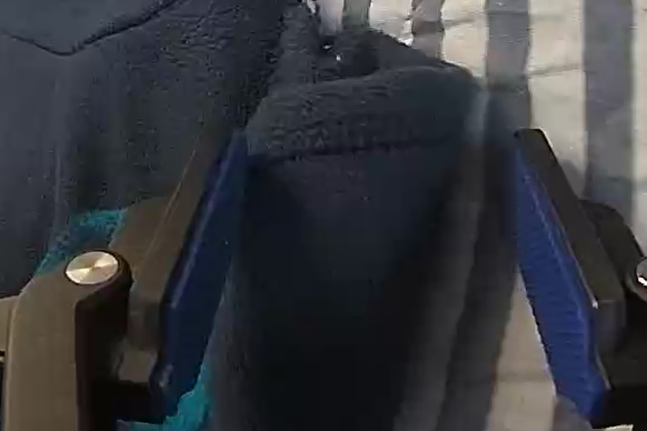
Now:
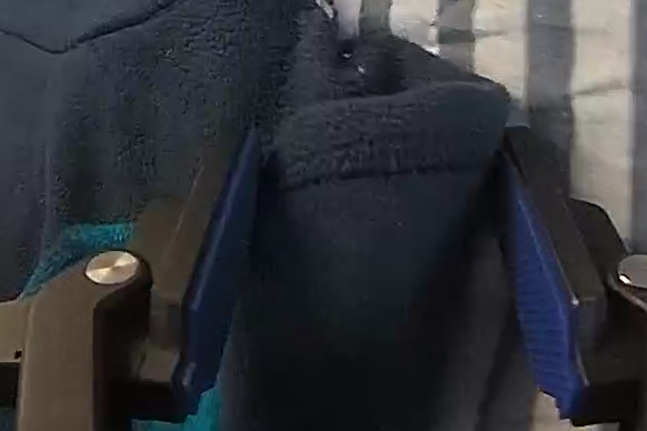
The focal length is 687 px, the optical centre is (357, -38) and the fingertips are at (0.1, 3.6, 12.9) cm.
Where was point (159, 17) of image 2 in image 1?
[160, 17]
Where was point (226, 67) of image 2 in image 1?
[219, 60]
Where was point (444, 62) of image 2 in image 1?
[414, 51]
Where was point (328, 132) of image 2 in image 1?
[301, 113]
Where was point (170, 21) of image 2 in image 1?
[169, 21]
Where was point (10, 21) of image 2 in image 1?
[20, 27]
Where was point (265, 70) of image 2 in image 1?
[254, 62]
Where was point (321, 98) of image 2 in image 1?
[299, 82]
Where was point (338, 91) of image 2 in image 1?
[315, 76]
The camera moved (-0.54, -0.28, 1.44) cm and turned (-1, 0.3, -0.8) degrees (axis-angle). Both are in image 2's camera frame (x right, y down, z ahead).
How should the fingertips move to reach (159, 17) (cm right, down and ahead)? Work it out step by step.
Match in image 1: (160, 17)
Lens distortion: small
Corrected for the turn = (160, 17) rotated by (1, -0.3, 0.8) degrees = (156, 2)
Parallax in y = 2 - 17 = -15 px
Pixels from centre = 2 - (-38) = 40 px
Depth = (focal length · move down - pixels from centre · move ahead) / parallax = (687 · (-0.28) - 40 · 1.44) / (-15) = (-192.36 - 57.6) / (-15) = -249.96 / (-15) = 16.7 cm
Right of the camera ≈ -5.0 cm
Down from the camera ≈ 1.4 cm
From the fingertips = (right, down, depth) - fingertips = (-5.0, 1.4, 16.7) - (0.1, 3.6, 12.9) = (-5.1, -2.2, 3.8) cm
Between the fingers? no
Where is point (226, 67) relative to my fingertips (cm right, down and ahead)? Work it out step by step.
Match in image 1: (219, 60)
Lens distortion: small
Corrected for the turn = (219, 60) rotated by (1, -0.3, 0.8) degrees = (214, 46)
Parallax in y = 46 - 67 = -21 px
Pixels from centre = 46 - (-38) = 84 px
Depth = (focal length · move down - pixels from centre · move ahead) / parallax = (687 · (-0.28) - 84 · 1.44) / (-21) = (-192.36 - 120.96) / (-21) = -313.32 / (-21) = 14.9 cm
Right of the camera = (x - centre x) · depth / focal length = (226 - 357) · 14.9 / 687 = -2.8 cm
Down from the camera = (y - centre y) · depth / focal length = (67 - (-38)) · 14.9 / 687 = 2.3 cm
From the fingertips = (right, down, depth) - fingertips = (-2.8, 2.3, 14.9) - (0.1, 3.6, 12.9) = (-2.9, -1.3, 2.0) cm
Between the fingers? no
